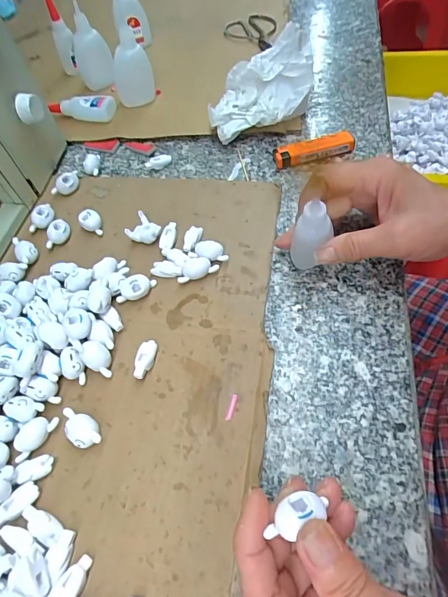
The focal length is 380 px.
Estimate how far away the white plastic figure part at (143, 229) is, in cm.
34.4
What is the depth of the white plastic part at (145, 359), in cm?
28.1
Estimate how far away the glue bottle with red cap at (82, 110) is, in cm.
45.5
